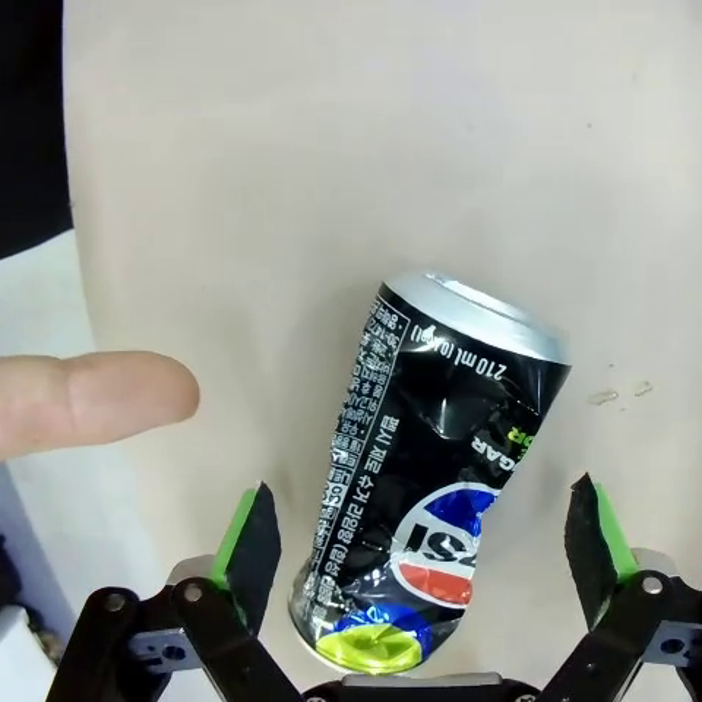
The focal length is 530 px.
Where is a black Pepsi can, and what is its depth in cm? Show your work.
Position in the image: (435, 470)
Endpoints: (332, 445), (485, 511)
Size in the image = sqrt((485 - 332)**2 + (511 - 445)**2) = 167 px
Actual size ~ 4.1 cm
Distance = focal length * actual size / size in the image = 530 * 4.1 / 167 = 13.0 cm
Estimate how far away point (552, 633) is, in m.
0.190
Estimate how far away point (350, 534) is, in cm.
12.7
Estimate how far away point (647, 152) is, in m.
0.140
